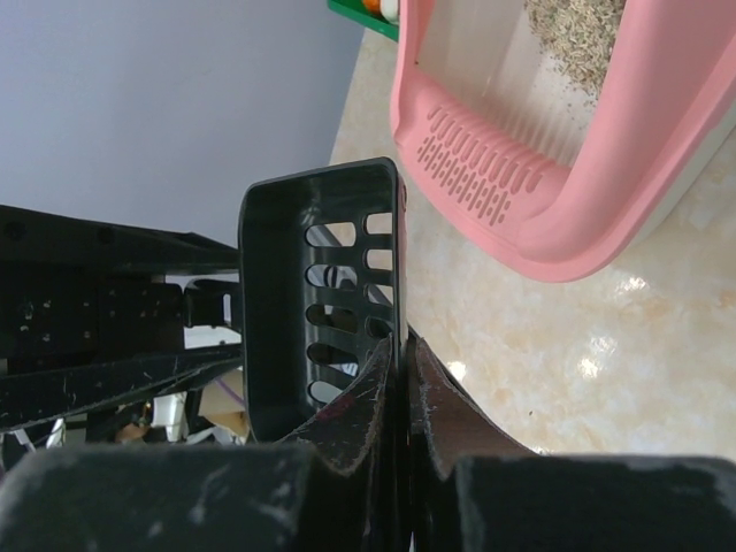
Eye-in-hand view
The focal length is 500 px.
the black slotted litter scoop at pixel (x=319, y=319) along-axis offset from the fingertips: 3.7 centimeters
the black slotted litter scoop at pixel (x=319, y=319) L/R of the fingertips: left
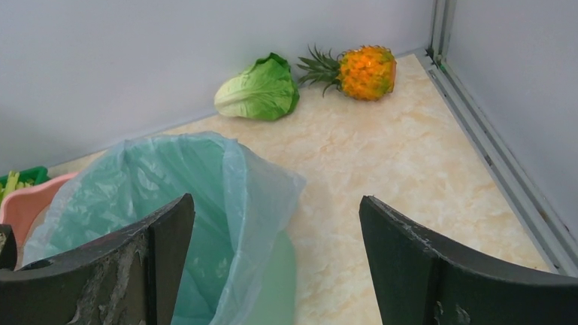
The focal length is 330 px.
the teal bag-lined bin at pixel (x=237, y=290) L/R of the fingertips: left
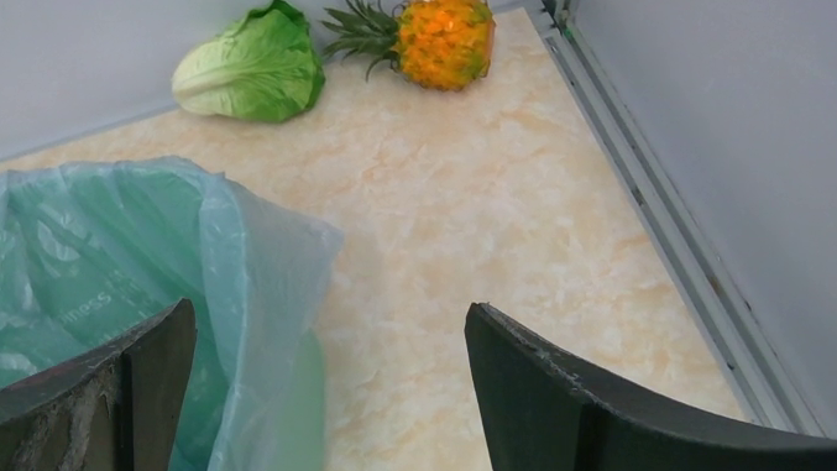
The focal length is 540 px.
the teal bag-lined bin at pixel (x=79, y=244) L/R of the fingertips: left
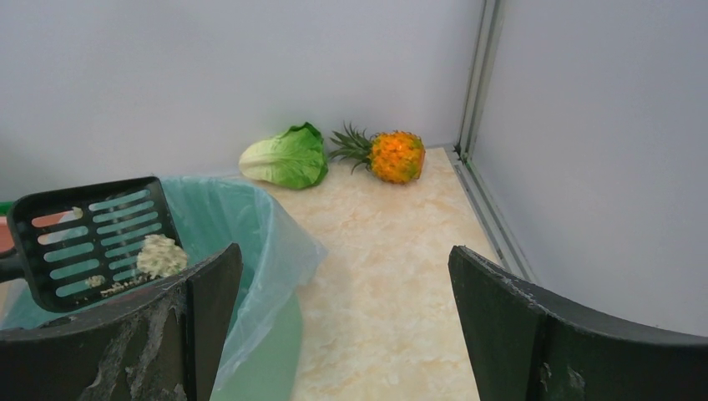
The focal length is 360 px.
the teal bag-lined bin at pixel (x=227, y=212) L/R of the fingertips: left
